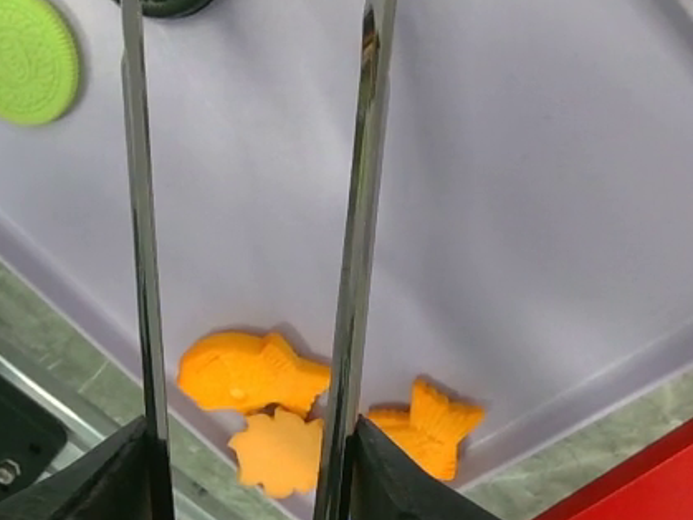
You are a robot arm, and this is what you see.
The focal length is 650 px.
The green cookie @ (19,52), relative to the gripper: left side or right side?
Left
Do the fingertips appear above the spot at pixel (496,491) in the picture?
Yes
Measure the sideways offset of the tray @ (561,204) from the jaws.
9.5 cm to the right
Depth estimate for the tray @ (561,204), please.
20.5 cm
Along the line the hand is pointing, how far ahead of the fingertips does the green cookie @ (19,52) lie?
13.3 cm
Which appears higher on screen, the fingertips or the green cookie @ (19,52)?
The green cookie @ (19,52)
